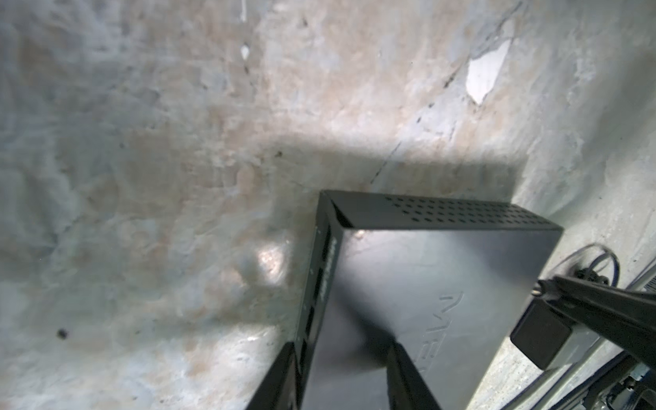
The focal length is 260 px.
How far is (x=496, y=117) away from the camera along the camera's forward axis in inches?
3.94

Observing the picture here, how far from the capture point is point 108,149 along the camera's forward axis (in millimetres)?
63

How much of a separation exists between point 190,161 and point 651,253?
1.208 ft

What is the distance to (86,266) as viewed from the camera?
7.2 centimetres

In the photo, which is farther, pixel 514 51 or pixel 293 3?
pixel 514 51

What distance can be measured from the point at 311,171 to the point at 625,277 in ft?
1.041

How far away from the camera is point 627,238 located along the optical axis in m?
0.194

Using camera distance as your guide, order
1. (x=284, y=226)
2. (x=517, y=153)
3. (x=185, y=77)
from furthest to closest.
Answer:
(x=517, y=153) → (x=284, y=226) → (x=185, y=77)

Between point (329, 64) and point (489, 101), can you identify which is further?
point (489, 101)

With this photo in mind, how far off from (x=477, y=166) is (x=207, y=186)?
100 mm

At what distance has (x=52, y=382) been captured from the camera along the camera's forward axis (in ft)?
0.265

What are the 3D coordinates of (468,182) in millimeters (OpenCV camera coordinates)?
(59, -9, 109)

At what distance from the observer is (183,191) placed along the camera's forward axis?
7.2cm

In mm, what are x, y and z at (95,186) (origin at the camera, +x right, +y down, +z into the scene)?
(-55, -4, 65)

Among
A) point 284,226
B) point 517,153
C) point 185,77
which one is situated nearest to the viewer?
point 185,77

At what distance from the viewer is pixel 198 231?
7.8 centimetres

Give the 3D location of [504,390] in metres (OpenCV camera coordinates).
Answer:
(0.157, 0.154, 0.230)

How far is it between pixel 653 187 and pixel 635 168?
4.4cm

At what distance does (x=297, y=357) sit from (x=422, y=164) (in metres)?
0.079

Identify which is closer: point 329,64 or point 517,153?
point 329,64

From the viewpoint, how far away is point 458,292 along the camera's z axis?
9.2 centimetres

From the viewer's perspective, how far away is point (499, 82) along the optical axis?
0.308 ft

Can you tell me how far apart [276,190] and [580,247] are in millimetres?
209
